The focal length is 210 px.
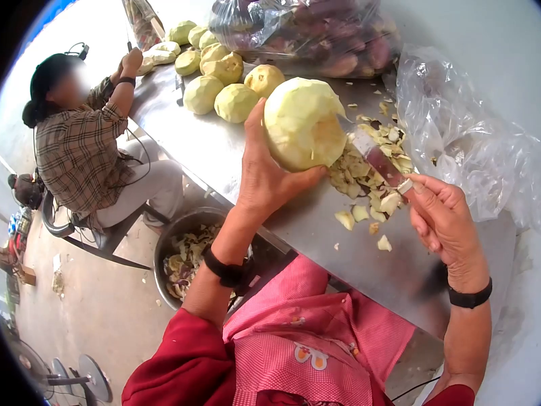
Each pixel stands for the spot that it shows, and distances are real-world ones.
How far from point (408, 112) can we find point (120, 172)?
100.0cm

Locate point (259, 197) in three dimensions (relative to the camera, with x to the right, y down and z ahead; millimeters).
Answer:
(-13, -7, 253)

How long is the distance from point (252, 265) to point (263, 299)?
17.5cm

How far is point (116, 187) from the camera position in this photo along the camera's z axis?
0.697 meters

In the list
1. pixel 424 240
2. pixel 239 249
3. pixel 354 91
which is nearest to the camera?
pixel 424 240

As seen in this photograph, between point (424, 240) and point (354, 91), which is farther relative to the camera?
point (354, 91)

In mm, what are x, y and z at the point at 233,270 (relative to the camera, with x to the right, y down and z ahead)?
(-54, 95, 283)

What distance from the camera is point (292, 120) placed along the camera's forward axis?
22.1 cm

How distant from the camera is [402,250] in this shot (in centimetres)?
25.6

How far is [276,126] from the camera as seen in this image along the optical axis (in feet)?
0.758

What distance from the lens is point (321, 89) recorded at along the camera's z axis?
219 millimetres

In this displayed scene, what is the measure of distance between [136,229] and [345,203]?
146.6 cm

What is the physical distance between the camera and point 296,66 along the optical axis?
402mm

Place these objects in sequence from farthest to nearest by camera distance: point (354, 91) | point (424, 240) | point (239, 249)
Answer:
point (354, 91)
point (239, 249)
point (424, 240)

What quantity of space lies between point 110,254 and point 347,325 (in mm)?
1079

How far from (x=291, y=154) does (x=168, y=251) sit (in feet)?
3.604

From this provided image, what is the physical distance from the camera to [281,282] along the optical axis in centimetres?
46.4

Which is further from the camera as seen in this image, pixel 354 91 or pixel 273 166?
pixel 354 91

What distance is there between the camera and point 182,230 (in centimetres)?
108.6

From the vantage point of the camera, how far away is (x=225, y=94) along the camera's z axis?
14.18 inches

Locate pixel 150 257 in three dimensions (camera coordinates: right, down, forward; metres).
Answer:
(-0.778, 0.337, 1.148)

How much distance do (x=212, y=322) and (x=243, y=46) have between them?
554mm
